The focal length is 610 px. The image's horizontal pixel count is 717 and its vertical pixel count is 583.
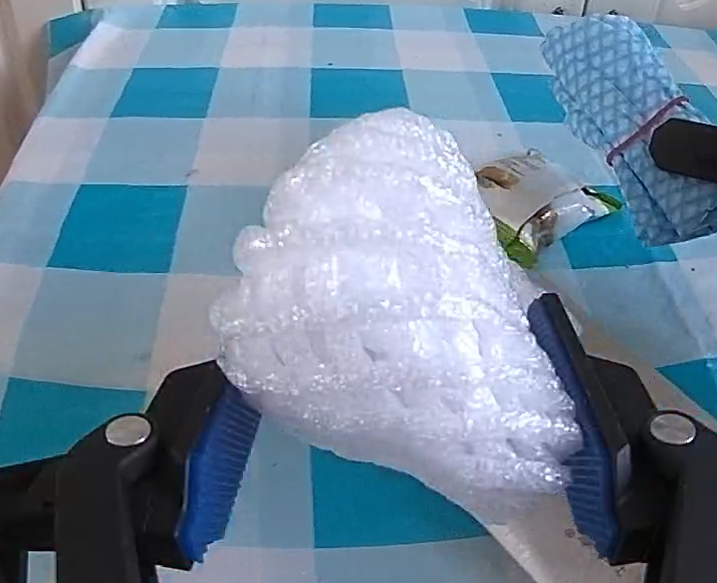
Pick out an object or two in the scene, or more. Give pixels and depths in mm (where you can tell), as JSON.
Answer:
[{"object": "white foam fruit net", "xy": [386, 295]}, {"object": "checked tablecloth", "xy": [172, 155], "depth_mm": 297}]

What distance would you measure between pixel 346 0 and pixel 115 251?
28.8 cm

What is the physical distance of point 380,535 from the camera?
18.3 cm

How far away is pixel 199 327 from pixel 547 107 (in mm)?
243

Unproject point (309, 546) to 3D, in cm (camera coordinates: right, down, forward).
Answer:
(-1.6, 8.1, 18.0)

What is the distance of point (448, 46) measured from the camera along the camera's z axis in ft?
1.278

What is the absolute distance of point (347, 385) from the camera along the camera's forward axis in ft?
0.269

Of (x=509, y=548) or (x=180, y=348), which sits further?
(x=180, y=348)

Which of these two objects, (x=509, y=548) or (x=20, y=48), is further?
(x=20, y=48)

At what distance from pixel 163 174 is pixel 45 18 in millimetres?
248

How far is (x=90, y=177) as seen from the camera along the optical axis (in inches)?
11.14

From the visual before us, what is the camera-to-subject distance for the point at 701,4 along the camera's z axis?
451mm

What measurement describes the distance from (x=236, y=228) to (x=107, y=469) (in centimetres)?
19.9

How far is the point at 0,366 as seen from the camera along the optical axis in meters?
0.209

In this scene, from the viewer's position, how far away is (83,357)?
0.714 ft

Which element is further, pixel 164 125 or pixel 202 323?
pixel 164 125

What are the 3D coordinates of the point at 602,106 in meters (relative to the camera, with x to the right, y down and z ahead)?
(0.091, -0.066, 0.206)

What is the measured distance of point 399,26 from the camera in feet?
1.331
